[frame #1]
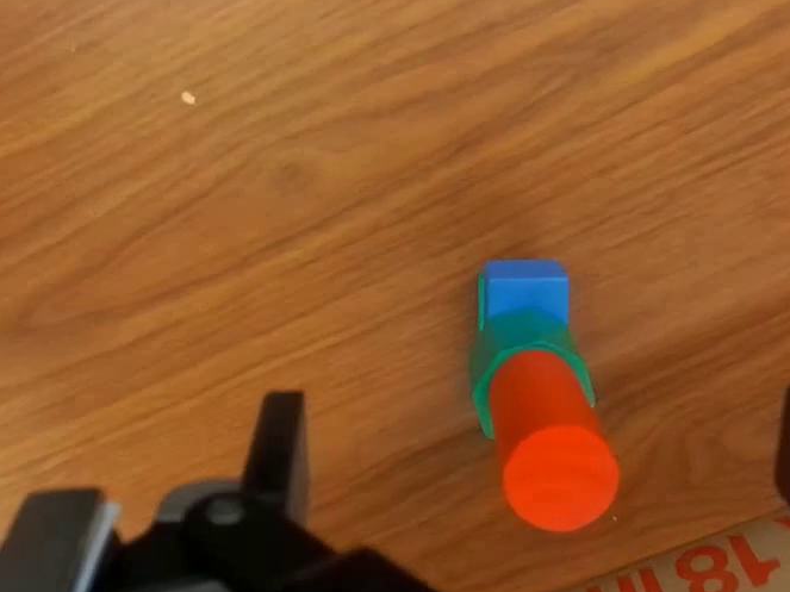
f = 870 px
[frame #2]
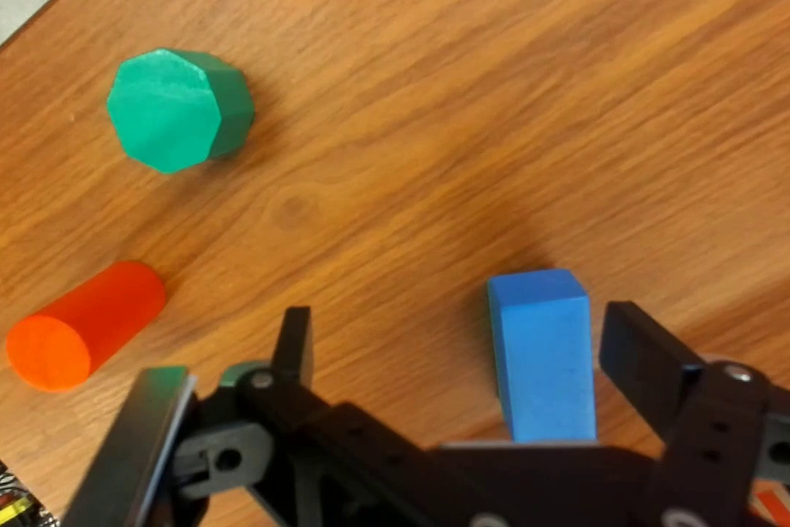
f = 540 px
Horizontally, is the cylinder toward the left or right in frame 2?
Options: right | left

left

